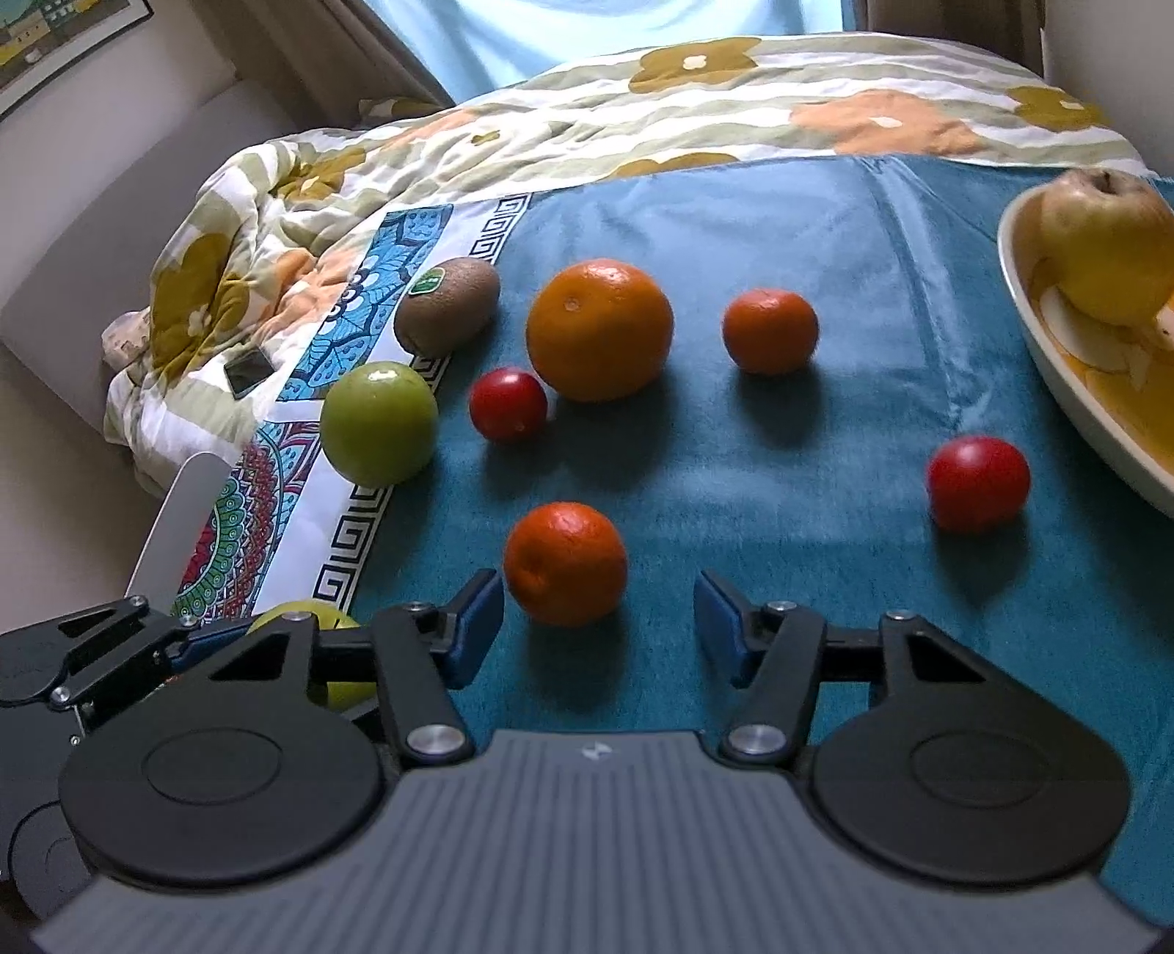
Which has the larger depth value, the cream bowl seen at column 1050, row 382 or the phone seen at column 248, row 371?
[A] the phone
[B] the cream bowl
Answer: [A] the phone
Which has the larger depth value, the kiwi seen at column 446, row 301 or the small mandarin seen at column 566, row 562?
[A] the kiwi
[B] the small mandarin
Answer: [A] the kiwi
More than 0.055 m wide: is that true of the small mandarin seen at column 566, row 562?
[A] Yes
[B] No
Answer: [B] No
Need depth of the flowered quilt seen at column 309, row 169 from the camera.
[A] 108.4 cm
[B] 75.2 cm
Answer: [A] 108.4 cm
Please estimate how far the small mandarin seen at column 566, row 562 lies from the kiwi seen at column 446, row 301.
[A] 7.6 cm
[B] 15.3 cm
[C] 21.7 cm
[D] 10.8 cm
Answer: [B] 15.3 cm
